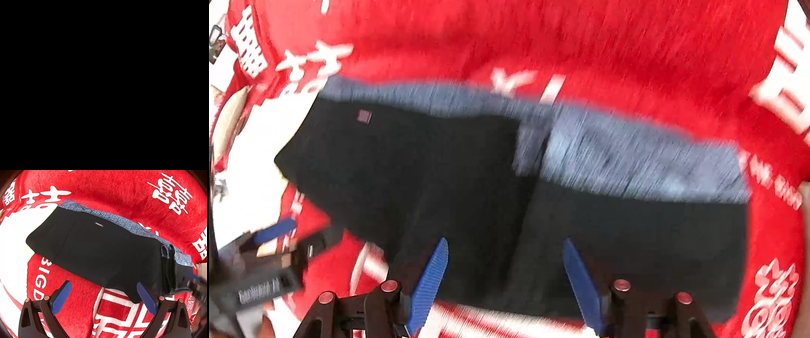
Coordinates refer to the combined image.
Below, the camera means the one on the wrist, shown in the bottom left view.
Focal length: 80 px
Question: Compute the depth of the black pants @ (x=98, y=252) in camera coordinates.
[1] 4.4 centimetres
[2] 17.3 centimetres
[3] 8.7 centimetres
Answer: [2]

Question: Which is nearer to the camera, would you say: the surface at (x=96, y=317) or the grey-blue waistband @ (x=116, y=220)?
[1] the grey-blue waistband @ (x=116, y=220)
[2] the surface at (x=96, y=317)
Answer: [2]

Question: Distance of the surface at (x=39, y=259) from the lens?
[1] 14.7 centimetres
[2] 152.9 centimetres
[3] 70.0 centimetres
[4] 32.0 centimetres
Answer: [1]

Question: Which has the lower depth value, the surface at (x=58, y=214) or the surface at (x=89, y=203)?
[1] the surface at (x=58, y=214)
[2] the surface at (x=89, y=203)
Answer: [1]

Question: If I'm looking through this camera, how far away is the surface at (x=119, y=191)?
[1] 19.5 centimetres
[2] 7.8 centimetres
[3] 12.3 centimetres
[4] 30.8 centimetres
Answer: [1]

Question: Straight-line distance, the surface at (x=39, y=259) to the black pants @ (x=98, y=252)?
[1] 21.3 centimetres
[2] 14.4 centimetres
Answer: [2]

